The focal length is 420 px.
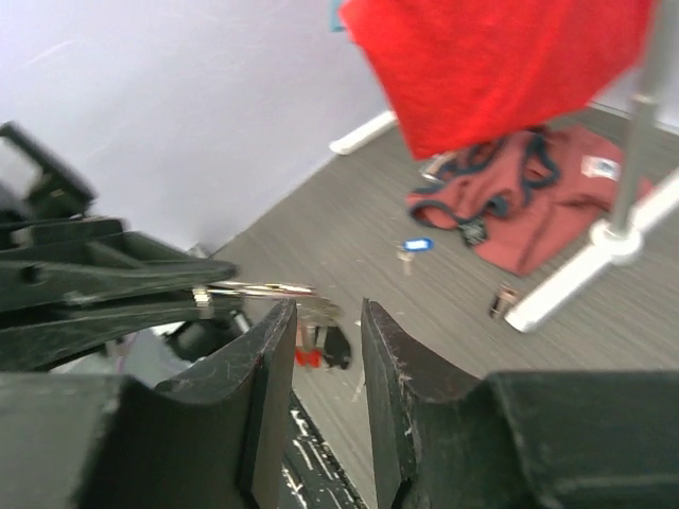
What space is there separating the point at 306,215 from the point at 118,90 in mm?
395

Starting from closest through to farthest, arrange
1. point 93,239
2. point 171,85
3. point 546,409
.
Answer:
point 546,409 < point 93,239 < point 171,85

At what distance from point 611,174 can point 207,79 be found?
0.682 m

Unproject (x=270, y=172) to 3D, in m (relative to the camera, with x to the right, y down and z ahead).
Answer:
(-0.142, -0.194, 0.928)

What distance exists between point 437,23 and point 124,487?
0.542 metres

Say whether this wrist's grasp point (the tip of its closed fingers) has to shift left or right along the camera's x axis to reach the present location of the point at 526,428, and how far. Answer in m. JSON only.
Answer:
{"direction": "right", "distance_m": 0.017}

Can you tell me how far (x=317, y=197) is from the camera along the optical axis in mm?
868

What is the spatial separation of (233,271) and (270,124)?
2.418 ft

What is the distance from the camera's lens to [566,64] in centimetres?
49.5

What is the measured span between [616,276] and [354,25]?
1.518ft

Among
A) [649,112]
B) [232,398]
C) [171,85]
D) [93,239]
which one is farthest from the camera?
[171,85]

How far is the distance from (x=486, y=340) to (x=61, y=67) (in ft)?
2.467

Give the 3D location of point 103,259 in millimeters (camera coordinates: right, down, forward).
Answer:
(-111, 0, 200)

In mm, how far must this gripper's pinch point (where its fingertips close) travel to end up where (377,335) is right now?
46

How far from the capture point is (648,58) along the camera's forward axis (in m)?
0.351

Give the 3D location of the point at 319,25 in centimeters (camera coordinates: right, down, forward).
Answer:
(-2.7, -45.4, 80.4)

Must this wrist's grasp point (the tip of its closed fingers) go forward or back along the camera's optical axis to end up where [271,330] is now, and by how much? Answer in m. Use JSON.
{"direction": "back", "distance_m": 0.041}

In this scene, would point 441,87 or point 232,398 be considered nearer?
point 232,398

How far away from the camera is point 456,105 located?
0.551m

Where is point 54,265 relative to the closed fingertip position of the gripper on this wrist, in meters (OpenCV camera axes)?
(-0.111, -0.015, 0.018)

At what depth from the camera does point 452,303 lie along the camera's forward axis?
2.032 feet

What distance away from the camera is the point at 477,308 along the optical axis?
0.599m

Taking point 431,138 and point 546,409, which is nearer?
point 546,409

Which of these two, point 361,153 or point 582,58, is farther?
point 361,153

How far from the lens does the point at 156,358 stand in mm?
783

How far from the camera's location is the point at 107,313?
0.574ft

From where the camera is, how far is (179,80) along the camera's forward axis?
2.395 feet
